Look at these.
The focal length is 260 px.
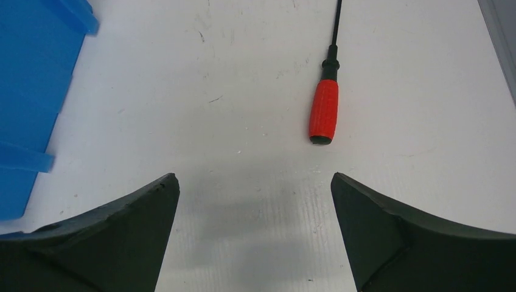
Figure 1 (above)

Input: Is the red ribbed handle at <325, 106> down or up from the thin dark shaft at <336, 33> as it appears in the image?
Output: down
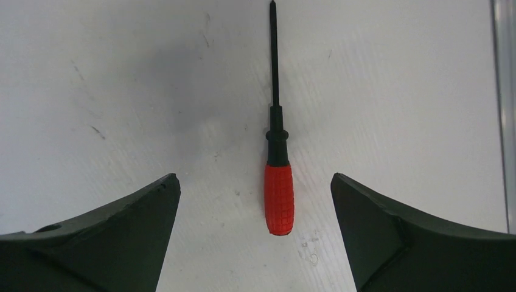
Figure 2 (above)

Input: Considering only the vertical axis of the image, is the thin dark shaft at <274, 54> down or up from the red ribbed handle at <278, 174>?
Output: up
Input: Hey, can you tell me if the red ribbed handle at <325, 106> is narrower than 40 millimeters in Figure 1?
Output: Yes
